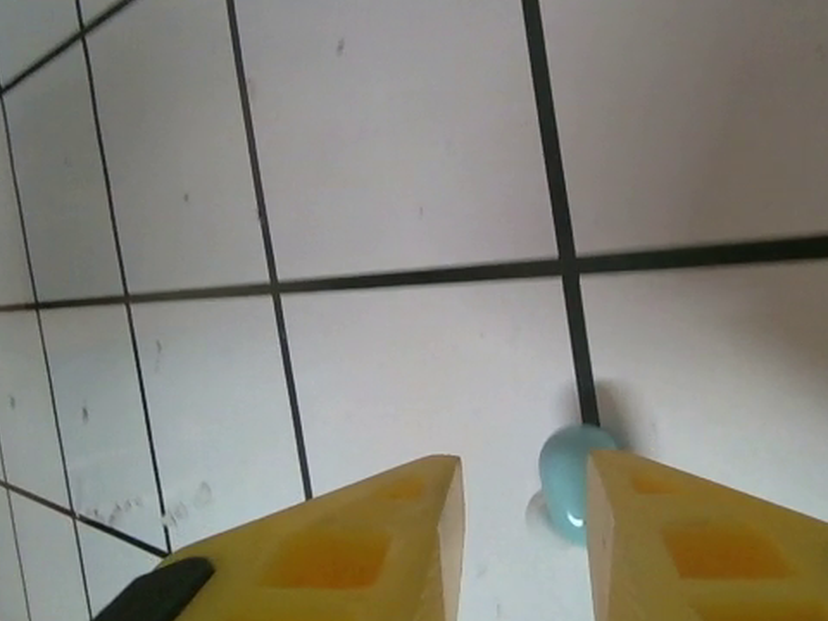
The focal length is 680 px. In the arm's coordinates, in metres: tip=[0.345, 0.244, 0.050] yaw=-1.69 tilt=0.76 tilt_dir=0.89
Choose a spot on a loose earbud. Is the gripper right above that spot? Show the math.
Loose earbud: at (571, 478)
Going straight down, the gripper lands at: (654, 412)
Gap right in the image ~ -0.012 m
Gap up in the image ~ -0.012 m
Image right, in the arm's axes = (cos(yaw), sin(yaw)) = (cos(-1.69), sin(-1.69)) = (-0.119, -0.993)
Image up, in the arm's axes = (-sin(yaw), cos(yaw)) = (0.993, -0.119)
Move = gap right * image right + gap up * image up = -0.012 * (-0.119, -0.993) + (-0.012) * (0.993, -0.119) = (-0.010, 0.013) m
New position = tip + move = (0.345, 0.244) + (-0.010, 0.013) = (0.335, 0.257) m
Length of the move = sqrt((-0.010)**2 + 0.013**2) = 0.016 m
Lined up (within 0.02 m)? 0.016 < 0.02, so yes
